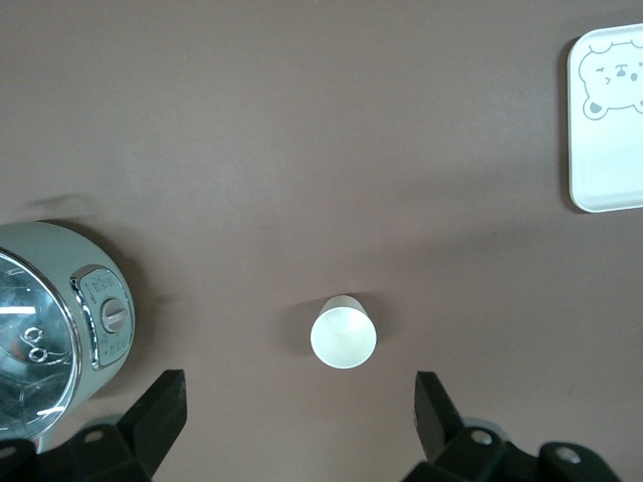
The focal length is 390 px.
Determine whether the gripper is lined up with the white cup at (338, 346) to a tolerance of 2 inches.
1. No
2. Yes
1.
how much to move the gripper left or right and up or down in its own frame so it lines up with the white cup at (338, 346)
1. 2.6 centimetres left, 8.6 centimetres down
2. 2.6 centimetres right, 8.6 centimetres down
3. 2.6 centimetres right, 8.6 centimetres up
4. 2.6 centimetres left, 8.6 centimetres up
2.
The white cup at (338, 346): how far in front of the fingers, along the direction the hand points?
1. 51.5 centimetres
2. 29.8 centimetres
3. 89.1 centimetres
2.
